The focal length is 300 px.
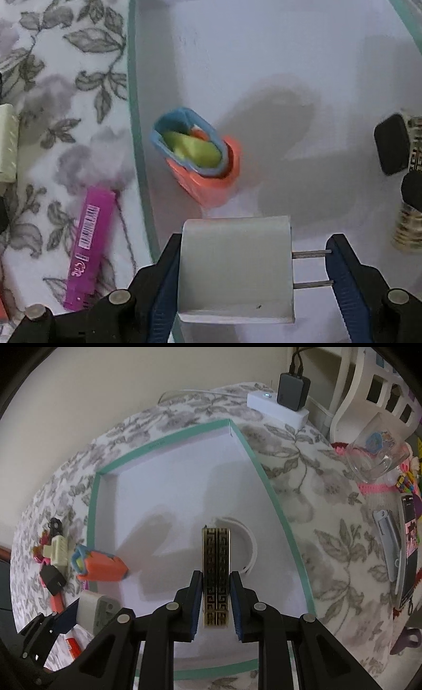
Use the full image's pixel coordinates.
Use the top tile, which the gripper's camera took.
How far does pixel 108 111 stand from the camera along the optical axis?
0.655ft

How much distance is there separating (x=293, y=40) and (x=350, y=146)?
95mm

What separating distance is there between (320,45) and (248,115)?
0.09 m

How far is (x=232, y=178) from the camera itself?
0.12 meters

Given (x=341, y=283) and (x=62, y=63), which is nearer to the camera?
(x=341, y=283)

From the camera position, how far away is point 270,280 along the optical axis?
9.5 cm

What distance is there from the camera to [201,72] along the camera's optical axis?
202 mm

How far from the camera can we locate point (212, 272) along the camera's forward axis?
0.329ft

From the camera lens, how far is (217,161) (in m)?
0.11

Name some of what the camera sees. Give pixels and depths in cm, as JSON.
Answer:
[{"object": "magenta tube", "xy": [89, 243], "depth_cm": 16.4}, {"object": "white charger plug", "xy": [235, 275], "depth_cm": 9.8}, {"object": "orange toy case", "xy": [204, 159], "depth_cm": 11.4}]

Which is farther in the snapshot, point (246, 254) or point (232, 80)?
point (232, 80)

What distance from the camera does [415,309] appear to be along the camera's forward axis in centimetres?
5.9

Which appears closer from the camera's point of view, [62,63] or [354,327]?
[354,327]

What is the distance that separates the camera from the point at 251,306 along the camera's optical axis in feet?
0.30

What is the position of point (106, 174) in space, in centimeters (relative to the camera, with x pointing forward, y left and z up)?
(18.7, 6.9, -0.2)

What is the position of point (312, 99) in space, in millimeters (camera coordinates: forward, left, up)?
(192, -70, 50)

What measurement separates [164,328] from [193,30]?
0.672 feet

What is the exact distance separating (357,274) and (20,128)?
24.2 cm
